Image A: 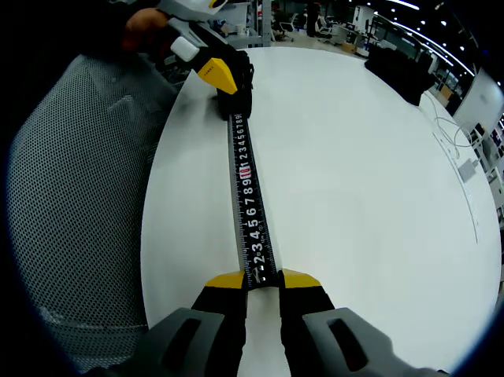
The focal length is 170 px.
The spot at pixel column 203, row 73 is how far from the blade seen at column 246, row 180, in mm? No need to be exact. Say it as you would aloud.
one hundred thirty millimetres

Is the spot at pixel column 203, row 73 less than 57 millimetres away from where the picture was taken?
nope

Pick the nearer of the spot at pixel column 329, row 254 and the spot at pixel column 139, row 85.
the spot at pixel column 329, row 254

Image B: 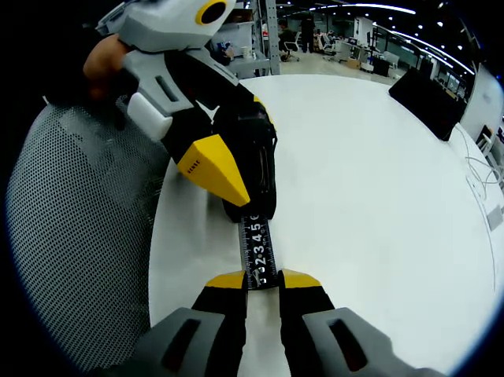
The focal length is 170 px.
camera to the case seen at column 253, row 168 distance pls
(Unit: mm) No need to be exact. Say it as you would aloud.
one hundred thirteen millimetres

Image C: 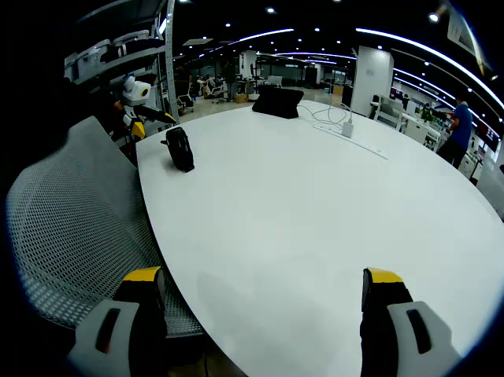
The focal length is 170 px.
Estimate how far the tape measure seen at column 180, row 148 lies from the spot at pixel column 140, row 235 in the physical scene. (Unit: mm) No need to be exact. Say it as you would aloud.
two hundred one millimetres

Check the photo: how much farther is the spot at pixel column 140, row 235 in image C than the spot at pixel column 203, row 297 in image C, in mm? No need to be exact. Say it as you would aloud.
fifty-seven millimetres

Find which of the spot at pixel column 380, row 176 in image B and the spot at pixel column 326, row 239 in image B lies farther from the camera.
the spot at pixel column 380, row 176 in image B

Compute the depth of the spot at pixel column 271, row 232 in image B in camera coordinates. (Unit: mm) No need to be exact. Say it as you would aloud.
one hundred forty-seven millimetres

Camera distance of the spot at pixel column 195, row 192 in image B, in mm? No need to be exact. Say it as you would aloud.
one hundred eighty millimetres

